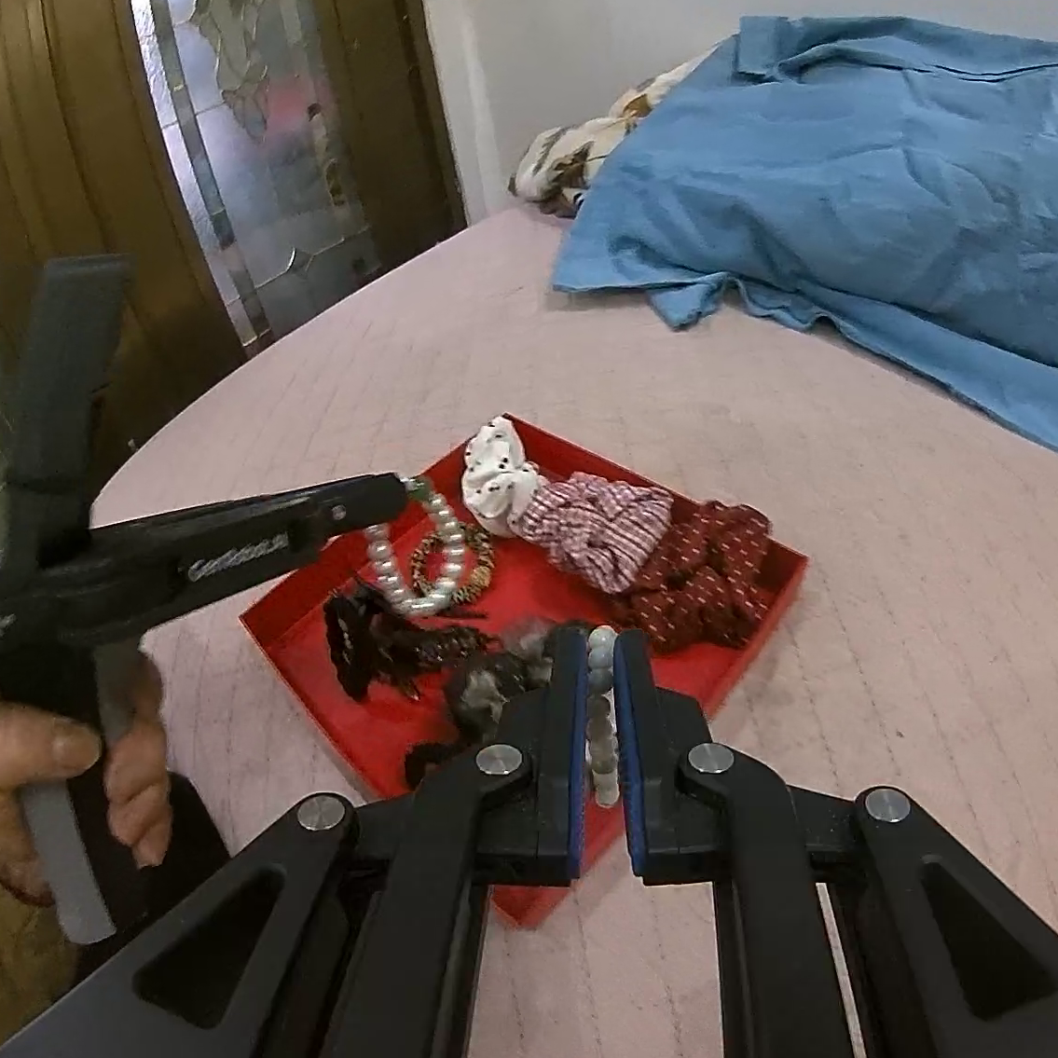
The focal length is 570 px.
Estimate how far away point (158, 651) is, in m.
0.32
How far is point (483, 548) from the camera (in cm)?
34.4
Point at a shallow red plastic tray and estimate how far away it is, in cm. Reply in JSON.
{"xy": [378, 729], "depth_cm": 26.8}
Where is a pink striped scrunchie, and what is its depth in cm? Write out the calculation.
Location: (597, 527)
Edges: (543, 484), (650, 555)
Size in pixels = sqrt((650 - 543)^2 + (555 - 484)^2) = 128 px
Physical size ≈ 7.4 cm
Distance = focal length * physical size / size in pixels = 570 * 7.4 / 128 = 33.0 cm
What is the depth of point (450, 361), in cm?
53.9
